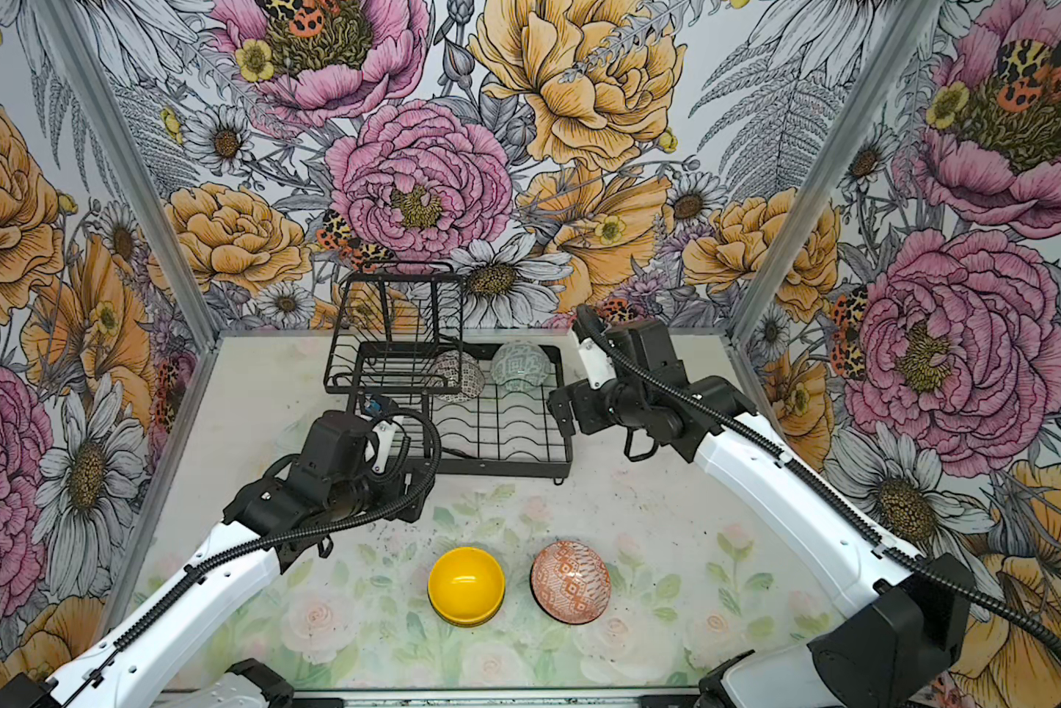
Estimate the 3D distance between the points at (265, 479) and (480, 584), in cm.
40.0
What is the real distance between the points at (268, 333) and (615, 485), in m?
0.823
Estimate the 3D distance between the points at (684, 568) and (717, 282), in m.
0.618
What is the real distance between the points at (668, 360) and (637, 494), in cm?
45.3
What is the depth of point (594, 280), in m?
1.177
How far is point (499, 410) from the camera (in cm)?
107.2
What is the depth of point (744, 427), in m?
0.509
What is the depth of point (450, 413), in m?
1.084
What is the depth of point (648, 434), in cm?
60.2
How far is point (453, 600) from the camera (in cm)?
83.1
